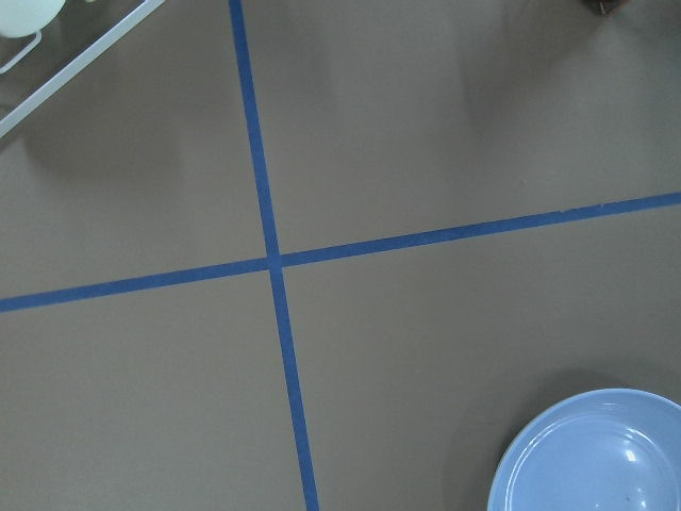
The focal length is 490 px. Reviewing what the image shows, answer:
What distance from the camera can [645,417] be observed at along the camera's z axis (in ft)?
1.262

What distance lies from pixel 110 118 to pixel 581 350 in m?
0.412

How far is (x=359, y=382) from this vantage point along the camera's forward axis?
386mm

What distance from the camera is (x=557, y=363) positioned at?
0.395 meters

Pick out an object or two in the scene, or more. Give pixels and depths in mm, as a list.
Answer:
- light-blue plate (596, 459): 392 mm

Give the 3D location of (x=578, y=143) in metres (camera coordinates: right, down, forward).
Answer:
(0.191, -0.093, 0.398)

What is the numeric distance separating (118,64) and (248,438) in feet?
0.998

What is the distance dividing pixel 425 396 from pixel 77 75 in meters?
0.366

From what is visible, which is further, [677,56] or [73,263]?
[677,56]

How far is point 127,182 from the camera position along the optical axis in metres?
0.379

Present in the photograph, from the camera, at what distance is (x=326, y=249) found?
15.21 inches

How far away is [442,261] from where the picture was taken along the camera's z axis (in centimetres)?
39.1

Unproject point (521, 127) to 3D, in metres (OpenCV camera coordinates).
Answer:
(0.145, -0.105, 0.396)

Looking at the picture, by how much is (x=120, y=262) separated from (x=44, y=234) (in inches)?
2.41

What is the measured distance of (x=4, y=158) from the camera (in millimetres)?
375

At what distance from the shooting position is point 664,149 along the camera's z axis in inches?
15.81
